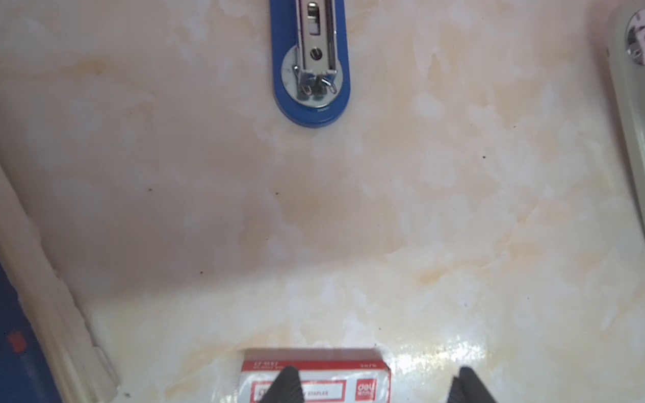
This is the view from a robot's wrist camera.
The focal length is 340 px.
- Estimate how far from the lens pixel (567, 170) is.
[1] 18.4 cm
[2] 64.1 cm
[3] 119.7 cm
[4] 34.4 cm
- [1] 18.4 cm
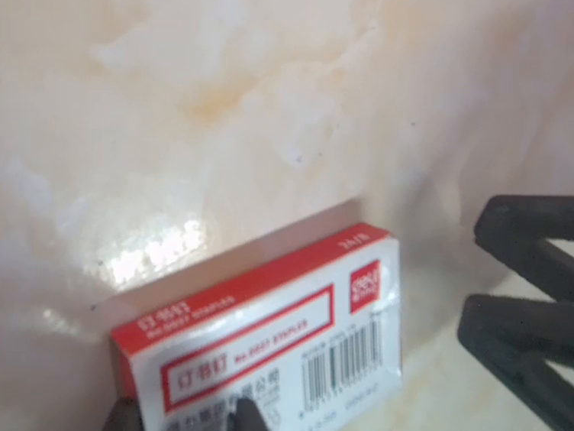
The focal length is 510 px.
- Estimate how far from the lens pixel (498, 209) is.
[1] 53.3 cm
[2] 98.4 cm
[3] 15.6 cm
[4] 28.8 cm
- [3] 15.6 cm
